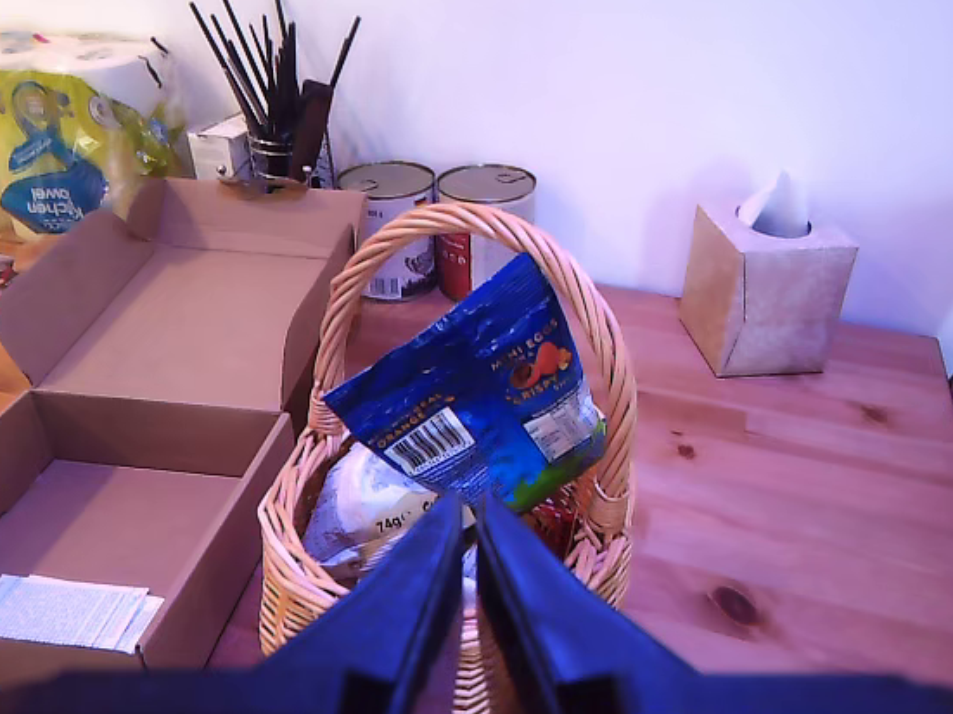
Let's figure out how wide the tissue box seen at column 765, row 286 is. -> 13.7 cm.
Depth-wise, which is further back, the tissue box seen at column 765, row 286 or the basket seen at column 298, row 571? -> The tissue box.
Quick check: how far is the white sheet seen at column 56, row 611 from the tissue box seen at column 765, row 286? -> 56.2 cm.
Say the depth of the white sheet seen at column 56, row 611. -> 48.1 cm.
